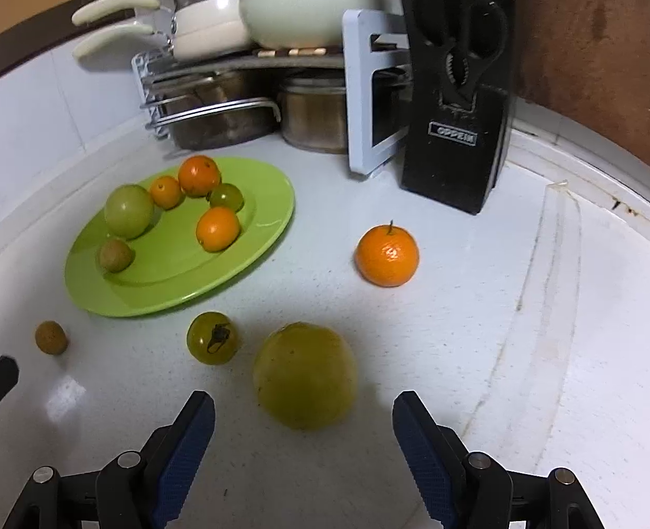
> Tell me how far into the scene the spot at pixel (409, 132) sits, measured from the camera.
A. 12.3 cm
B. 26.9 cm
B
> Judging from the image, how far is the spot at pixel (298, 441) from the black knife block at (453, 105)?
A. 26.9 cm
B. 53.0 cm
A
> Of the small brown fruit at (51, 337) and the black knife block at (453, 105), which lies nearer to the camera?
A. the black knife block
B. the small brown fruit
B
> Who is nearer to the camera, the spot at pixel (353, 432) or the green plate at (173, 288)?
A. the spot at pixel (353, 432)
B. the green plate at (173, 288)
A
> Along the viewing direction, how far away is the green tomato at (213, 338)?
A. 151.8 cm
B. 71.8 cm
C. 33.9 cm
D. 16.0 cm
D
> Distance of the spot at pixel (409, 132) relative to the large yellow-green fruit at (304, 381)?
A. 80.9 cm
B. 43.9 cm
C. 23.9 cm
C
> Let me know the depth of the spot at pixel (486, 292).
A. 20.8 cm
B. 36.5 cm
A
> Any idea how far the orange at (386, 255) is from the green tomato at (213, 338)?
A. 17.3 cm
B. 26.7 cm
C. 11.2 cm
C
